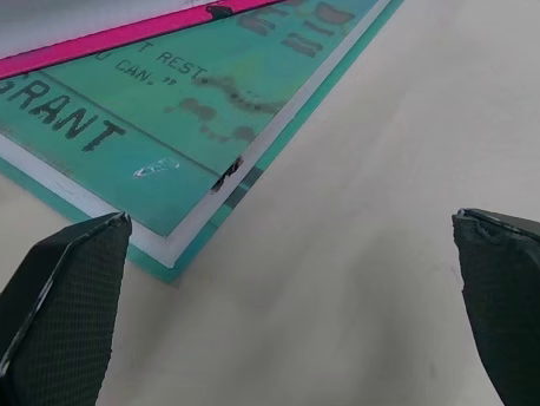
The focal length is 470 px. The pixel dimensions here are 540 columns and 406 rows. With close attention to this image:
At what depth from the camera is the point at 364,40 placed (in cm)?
24.6

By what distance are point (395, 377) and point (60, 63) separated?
15.6cm

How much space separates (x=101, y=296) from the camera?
3.32 inches

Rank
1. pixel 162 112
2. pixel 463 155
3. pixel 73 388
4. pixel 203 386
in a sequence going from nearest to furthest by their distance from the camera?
pixel 73 388 → pixel 203 386 → pixel 162 112 → pixel 463 155

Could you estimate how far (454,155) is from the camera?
20.4cm

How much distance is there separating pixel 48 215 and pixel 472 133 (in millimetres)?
182

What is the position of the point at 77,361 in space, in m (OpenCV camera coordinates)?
(-0.030, 0.025, 0.072)

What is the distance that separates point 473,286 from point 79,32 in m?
0.152

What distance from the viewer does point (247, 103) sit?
0.173 meters

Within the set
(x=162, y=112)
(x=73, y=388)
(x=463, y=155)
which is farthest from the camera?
(x=463, y=155)

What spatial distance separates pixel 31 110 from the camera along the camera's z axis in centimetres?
15.4

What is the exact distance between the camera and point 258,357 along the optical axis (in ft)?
0.459

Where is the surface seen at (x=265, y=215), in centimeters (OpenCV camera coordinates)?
(-0.2, 0.4, 17.3)

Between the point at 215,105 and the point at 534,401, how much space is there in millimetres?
131

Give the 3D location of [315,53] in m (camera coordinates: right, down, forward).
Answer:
(0.019, -0.064, 0.196)

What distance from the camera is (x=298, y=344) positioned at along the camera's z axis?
144mm

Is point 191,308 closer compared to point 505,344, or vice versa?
point 505,344

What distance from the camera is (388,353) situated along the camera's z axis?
146 mm

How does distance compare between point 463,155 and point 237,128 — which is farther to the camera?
point 463,155

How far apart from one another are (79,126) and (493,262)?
0.428 ft

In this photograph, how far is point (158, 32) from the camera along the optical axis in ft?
0.588

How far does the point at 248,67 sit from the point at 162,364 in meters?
0.115

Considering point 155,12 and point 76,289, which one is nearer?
point 76,289
